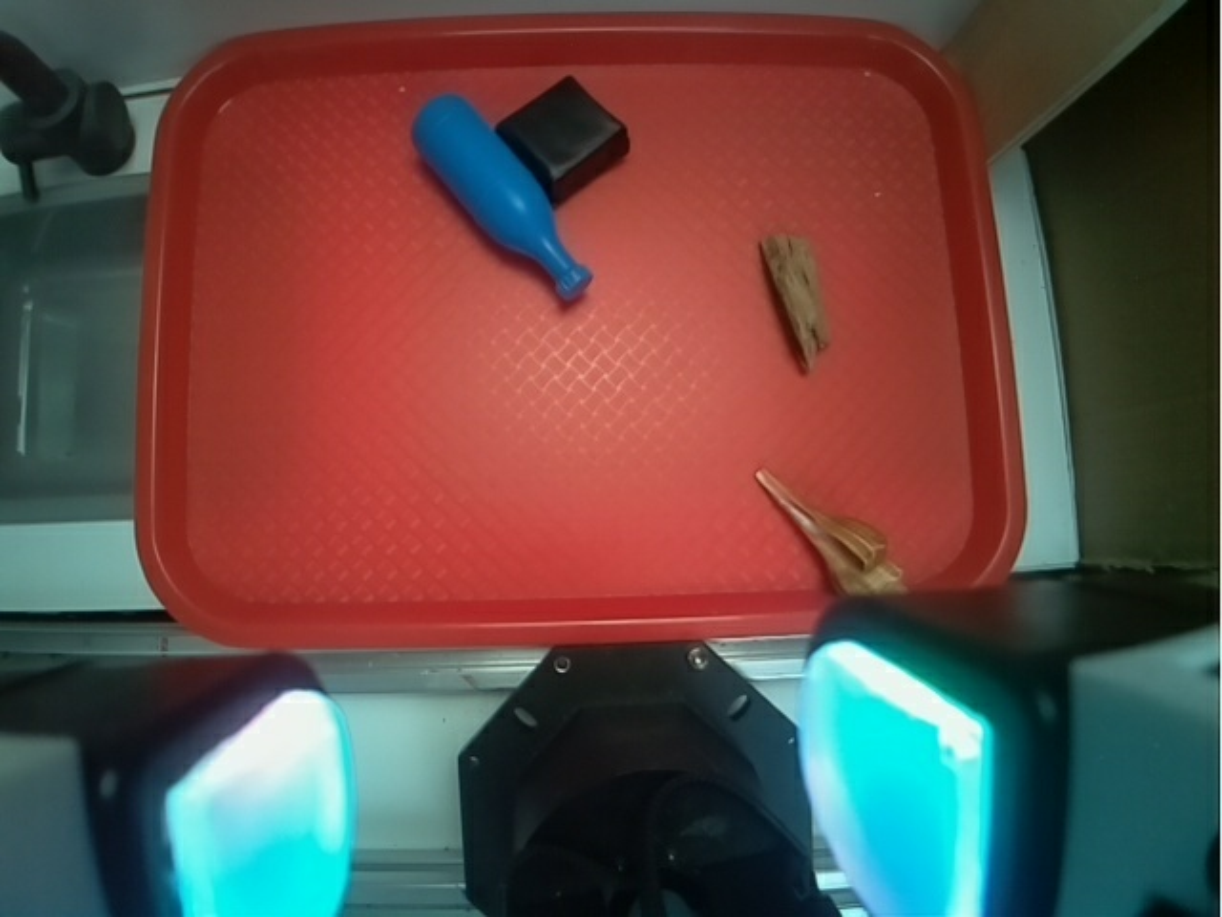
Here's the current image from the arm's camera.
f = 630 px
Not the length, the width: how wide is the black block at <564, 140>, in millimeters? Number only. 47
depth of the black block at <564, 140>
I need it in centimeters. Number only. 29.2
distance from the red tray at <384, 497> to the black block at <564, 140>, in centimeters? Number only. 18.8
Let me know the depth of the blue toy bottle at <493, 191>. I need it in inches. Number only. 11.2
